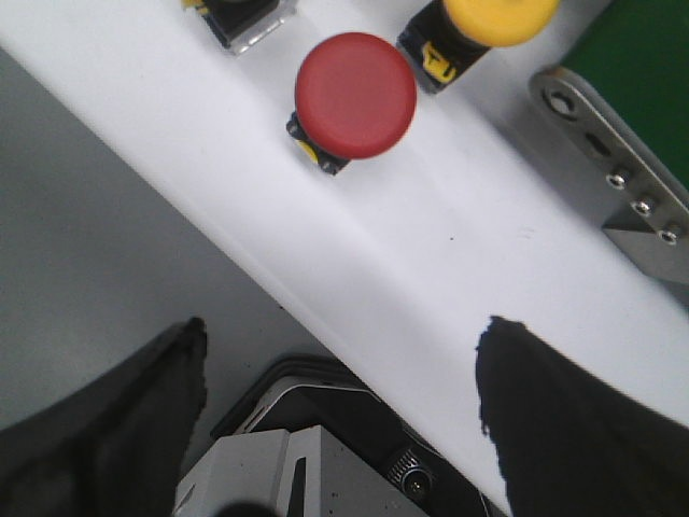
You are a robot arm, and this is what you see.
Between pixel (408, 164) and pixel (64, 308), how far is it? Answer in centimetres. 90.2 cm
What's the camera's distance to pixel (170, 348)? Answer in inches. 3.9 in
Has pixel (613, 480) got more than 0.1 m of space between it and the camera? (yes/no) no
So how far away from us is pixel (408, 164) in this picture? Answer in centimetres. 24.1 cm
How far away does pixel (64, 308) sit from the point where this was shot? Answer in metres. 0.951 m
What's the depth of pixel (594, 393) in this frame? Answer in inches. 3.3 in
